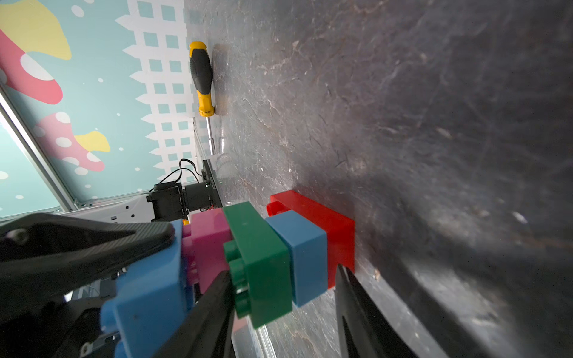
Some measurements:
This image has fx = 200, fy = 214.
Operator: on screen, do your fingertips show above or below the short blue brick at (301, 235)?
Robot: below
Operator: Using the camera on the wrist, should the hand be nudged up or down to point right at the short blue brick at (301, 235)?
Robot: up
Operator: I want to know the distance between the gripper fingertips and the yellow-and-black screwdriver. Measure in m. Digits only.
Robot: 0.324
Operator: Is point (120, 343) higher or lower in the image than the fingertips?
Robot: lower
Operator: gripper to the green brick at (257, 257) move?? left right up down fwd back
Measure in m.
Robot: left by 0.011, then up by 0.022, then back by 0.003
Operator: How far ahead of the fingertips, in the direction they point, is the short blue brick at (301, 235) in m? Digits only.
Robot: 0.010
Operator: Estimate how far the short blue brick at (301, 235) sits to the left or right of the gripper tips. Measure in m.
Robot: right by 0.008
